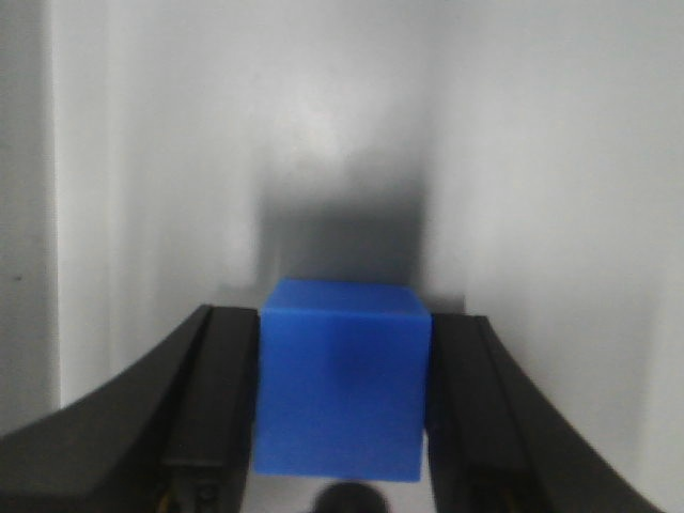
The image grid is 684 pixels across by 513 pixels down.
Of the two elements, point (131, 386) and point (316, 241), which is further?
point (316, 241)

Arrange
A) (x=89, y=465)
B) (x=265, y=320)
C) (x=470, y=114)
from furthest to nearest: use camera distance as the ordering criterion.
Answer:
(x=470, y=114)
(x=265, y=320)
(x=89, y=465)

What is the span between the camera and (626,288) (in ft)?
0.47

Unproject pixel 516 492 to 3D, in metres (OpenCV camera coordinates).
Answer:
(0.025, 0.035, 0.073)

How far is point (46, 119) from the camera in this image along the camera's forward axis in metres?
0.13

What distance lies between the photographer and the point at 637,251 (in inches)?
5.59

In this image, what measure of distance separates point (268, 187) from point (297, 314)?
1.49 inches

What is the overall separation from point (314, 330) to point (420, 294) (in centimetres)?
3.9

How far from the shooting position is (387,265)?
0.451ft

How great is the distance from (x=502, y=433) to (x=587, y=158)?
87 millimetres

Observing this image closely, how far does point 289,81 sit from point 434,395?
0.265ft

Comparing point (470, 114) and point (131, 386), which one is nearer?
point (131, 386)

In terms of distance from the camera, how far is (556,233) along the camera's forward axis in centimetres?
14.0

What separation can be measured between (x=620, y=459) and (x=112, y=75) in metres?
0.17

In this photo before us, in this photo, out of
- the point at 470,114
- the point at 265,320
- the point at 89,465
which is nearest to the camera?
the point at 89,465

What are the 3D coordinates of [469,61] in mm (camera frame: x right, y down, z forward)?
(35, -43, 133)

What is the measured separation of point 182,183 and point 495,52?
0.09 meters

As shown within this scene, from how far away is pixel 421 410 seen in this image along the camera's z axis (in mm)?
111

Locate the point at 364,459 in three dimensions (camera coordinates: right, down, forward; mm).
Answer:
(7, 48, 113)

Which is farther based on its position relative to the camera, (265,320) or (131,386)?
(265,320)

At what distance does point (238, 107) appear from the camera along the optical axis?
13.1cm

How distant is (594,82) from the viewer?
136 millimetres

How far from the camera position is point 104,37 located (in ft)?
0.42
